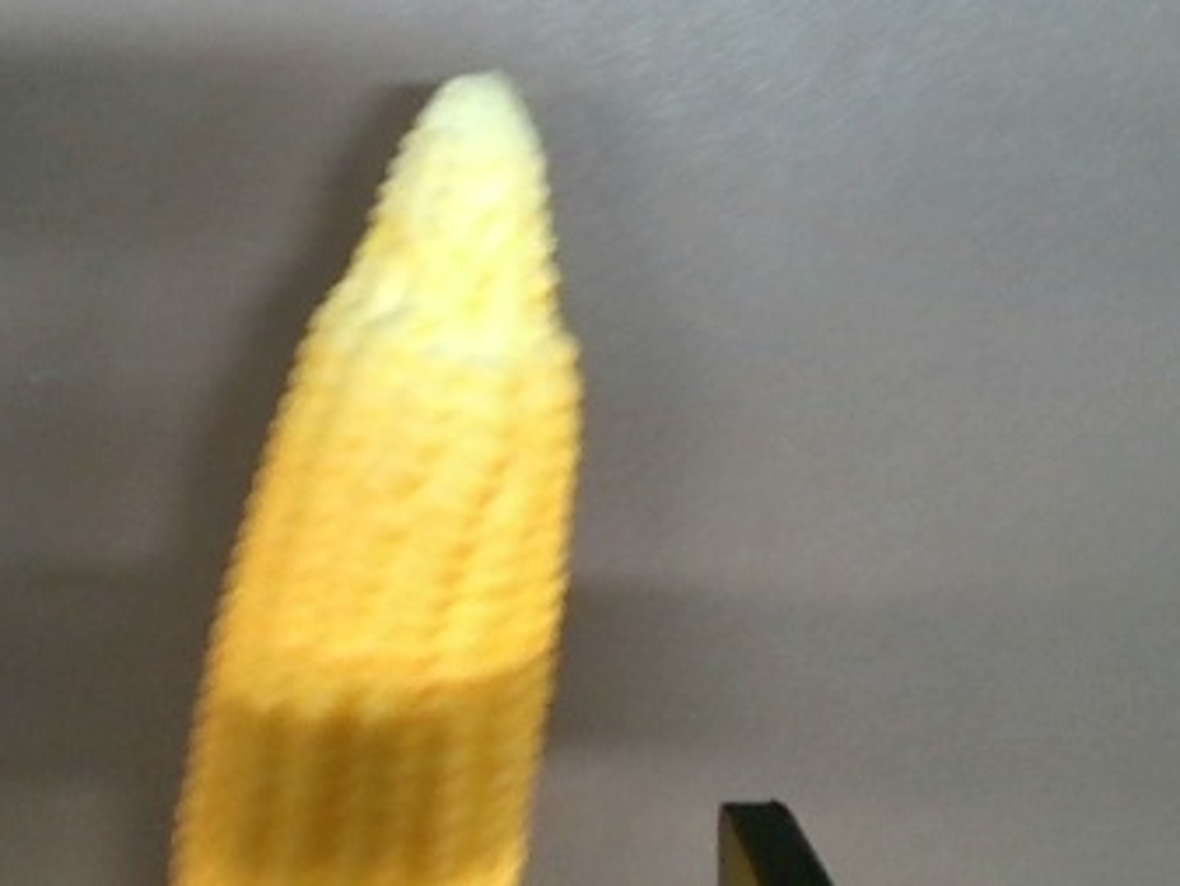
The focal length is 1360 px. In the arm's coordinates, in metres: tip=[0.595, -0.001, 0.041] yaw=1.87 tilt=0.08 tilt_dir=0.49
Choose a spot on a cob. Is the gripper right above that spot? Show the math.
Cob: pixel (386, 611)
Spot straight below the gripper: (324, 824)
Error right in the image ≈ 0.008 m
Error up in the image ≈ 0.027 m
Image right, in the arm's axes = (cos(yaw), sin(yaw)) = (cos(1.87), sin(1.87)) = (-0.295, 0.956)
Image up, in the arm's axes = (-sin(yaw), cos(yaw)) = (-0.956, -0.295)
Move = error right * image right + error up * image up = 0.008 * (-0.295, 0.956) + 0.027 * (-0.956, -0.295) = (-0.028, 0.000) m
Goal = tip + move = (0.595, -0.001) + (-0.028, 0.000) = (0.567, -0.001) m
Length of the move = sqrt((-0.028)^2 + 0.000^2) = 0.028 m
Lined up (within 0.02 m)? 0.028 >= 0.02, so no
